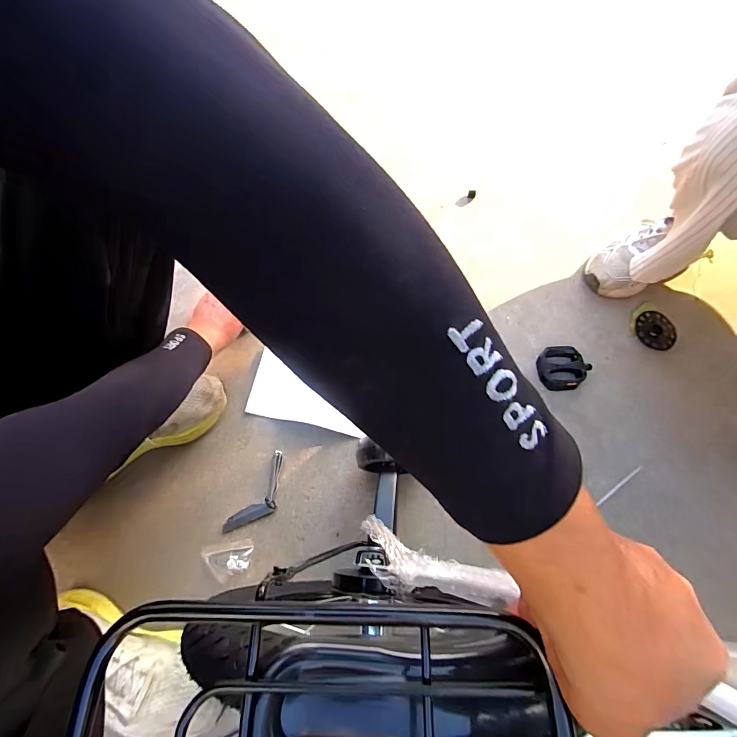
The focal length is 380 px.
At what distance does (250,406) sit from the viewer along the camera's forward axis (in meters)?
0.619

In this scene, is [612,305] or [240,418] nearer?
[240,418]

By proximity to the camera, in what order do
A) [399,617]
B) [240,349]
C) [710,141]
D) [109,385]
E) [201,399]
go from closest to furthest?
[399,617] < [109,385] < [710,141] < [201,399] < [240,349]

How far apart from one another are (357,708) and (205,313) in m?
0.510

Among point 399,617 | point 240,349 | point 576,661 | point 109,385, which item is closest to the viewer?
point 576,661

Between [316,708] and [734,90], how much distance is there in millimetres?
638

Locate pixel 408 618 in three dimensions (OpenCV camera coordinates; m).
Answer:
(0.020, 0.126, 0.189)

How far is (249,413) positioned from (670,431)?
688 millimetres

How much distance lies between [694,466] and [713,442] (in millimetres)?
56

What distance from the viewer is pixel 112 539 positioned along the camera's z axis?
0.558 m

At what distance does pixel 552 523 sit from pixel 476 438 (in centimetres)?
3.7

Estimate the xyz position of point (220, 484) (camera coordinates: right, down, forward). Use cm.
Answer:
(-22.9, 18.0, 58.3)

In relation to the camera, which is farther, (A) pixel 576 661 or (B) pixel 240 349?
(B) pixel 240 349

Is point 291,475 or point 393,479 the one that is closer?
point 393,479

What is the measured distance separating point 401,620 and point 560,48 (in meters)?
1.917

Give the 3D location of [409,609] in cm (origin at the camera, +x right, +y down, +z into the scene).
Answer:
(2.1, 12.2, 19.0)

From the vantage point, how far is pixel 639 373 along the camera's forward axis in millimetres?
657

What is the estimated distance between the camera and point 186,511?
22.26 inches

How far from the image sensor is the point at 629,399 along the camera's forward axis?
645mm

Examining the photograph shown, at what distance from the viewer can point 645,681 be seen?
0.133m

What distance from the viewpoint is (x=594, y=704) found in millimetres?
145

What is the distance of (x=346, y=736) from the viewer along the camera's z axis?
0.662ft

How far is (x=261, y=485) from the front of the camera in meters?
0.576
